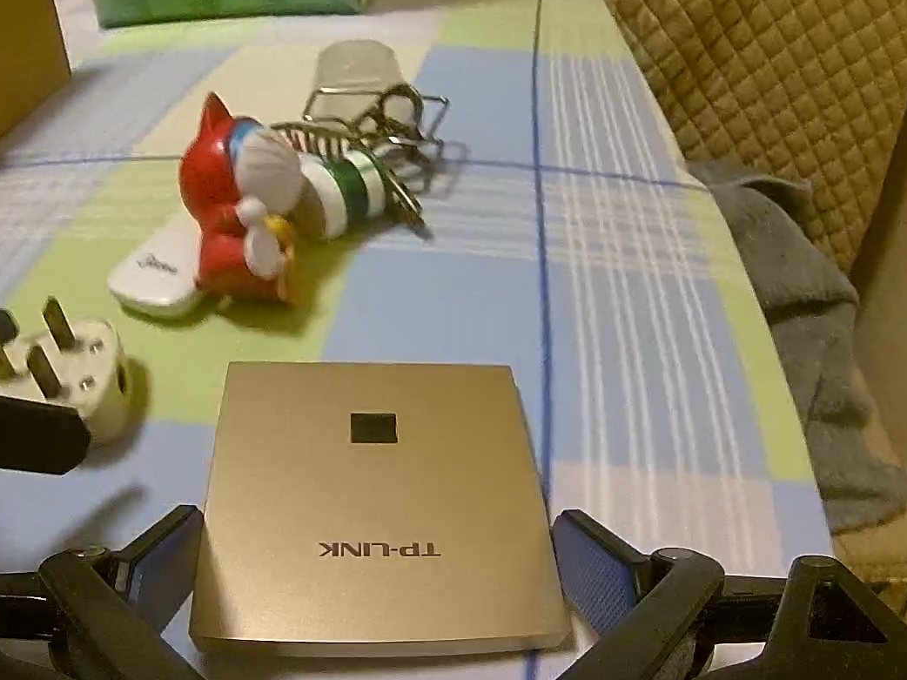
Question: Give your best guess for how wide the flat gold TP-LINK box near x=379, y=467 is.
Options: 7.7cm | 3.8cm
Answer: 7.7cm

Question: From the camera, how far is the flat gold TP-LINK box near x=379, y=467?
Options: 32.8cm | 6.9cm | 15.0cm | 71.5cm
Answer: 15.0cm

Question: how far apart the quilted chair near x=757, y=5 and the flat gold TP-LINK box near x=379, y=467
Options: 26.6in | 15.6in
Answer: 26.6in

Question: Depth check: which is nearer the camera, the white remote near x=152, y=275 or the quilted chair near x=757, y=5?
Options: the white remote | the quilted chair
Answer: the white remote

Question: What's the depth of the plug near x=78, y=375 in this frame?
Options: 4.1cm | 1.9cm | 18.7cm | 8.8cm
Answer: 18.7cm

